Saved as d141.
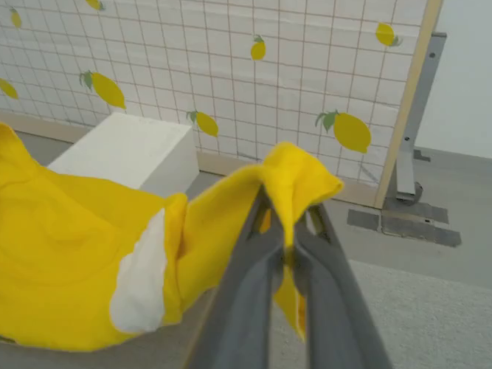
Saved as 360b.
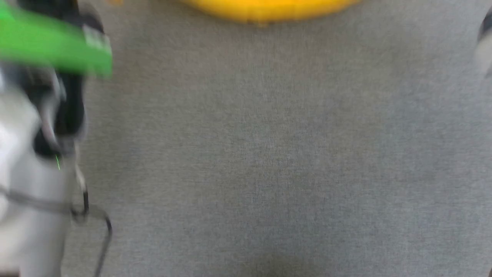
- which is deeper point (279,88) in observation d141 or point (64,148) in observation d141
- Point (64,148) in observation d141.
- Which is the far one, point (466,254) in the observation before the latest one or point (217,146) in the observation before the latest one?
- Point (217,146) in the observation before the latest one.
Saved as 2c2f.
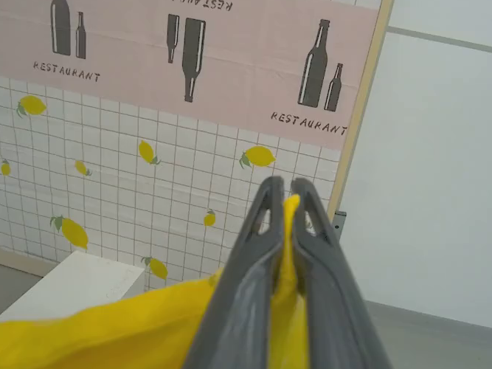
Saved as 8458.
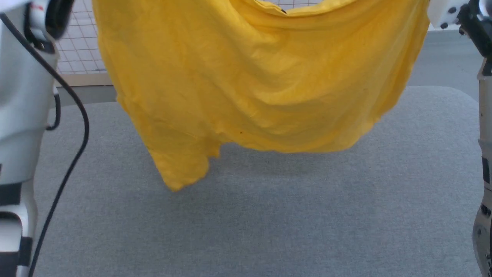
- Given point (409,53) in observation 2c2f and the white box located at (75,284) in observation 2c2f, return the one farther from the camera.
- The white box located at (75,284) in observation 2c2f.
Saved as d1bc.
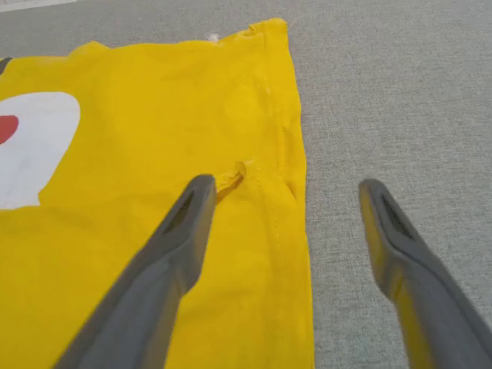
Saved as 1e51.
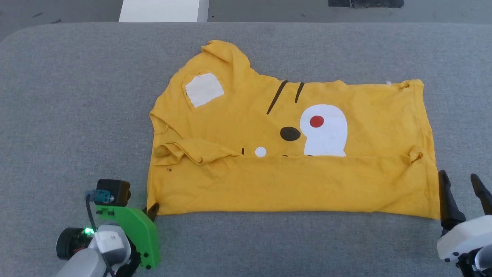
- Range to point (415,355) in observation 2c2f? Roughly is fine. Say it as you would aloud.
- Forty-three inches.
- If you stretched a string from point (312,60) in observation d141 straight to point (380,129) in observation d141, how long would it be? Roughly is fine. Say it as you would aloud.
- Eight inches.
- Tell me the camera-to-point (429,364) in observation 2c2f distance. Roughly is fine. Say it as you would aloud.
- Forty-two inches.
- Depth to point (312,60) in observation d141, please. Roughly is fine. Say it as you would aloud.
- Twenty-six inches.
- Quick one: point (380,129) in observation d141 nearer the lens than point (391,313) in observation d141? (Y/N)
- N.
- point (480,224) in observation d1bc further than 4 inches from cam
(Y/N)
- Y.
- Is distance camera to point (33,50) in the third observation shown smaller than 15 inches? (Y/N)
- N.
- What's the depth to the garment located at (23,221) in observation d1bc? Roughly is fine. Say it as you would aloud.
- Eight inches.
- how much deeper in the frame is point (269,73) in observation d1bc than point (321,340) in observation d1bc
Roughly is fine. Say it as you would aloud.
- Three inches.
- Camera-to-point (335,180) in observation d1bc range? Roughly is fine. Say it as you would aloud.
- Eight inches.
